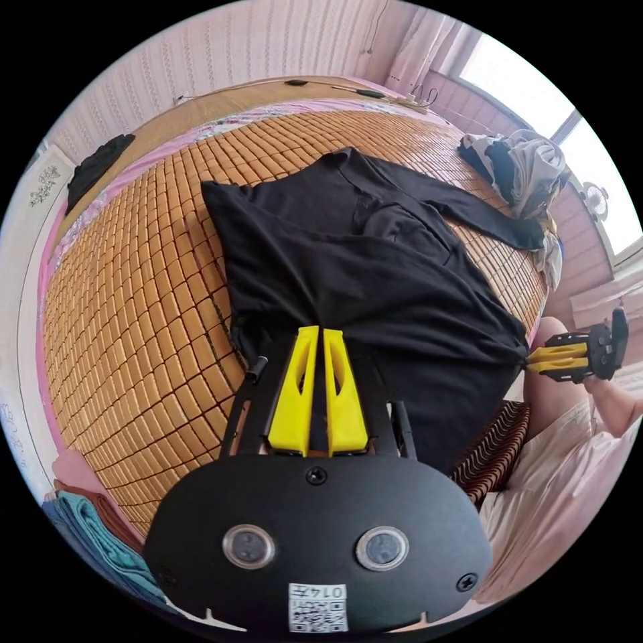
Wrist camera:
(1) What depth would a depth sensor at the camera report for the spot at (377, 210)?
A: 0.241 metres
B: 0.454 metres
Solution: A
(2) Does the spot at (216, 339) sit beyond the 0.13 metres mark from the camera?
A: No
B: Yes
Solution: B
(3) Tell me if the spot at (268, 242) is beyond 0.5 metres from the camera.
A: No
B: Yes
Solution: A
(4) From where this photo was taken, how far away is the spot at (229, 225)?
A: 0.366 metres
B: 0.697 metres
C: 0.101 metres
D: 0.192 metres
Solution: D
